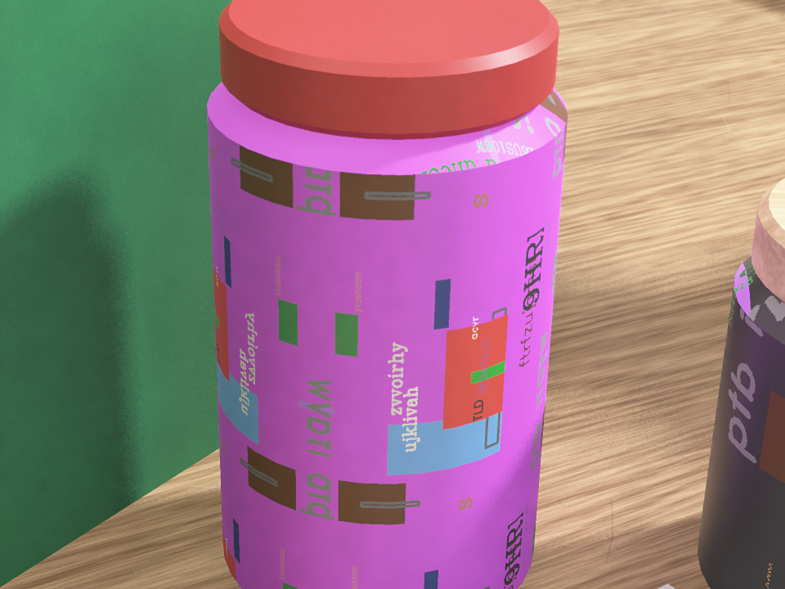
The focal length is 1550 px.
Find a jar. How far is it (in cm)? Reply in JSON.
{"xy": [383, 288], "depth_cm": 29.9}
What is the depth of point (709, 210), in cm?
56.1
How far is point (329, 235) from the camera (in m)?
0.29
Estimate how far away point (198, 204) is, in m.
0.38
